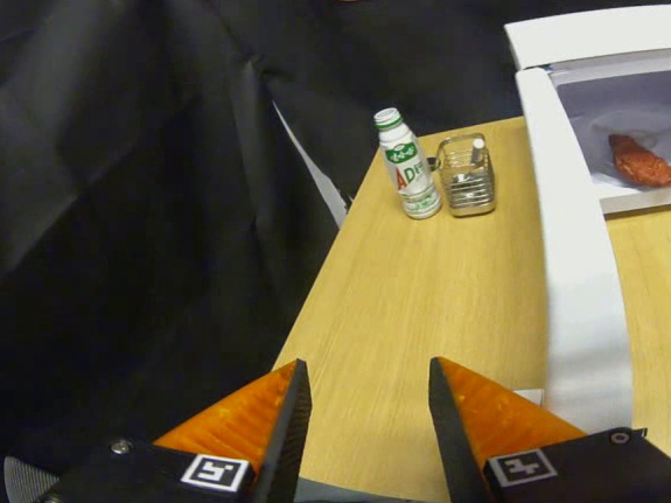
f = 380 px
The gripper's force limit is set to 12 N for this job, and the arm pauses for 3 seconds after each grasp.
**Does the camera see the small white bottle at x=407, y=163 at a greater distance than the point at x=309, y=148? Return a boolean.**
false

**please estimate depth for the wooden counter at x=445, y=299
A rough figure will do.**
It's roughly 0.46 m from the lens.

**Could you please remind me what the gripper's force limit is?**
The gripper's force limit is 12 N.

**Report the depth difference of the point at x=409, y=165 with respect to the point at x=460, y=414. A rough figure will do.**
Around 0.42 m deeper.

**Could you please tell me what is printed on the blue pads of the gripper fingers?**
The pads are orange, not blue.

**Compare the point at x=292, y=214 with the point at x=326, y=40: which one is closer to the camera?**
The point at x=326, y=40 is closest.

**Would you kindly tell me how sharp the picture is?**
Slightly soft and grainy.

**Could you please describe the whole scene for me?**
A gripper with two orange-padded fingers points toward a light wooden surface, where a white bottle with green and red markings stands beside a small clear container. To the right is a white structure with an opening that holds a reddish-brown item. Black fabric-like material covers the left side and the background.

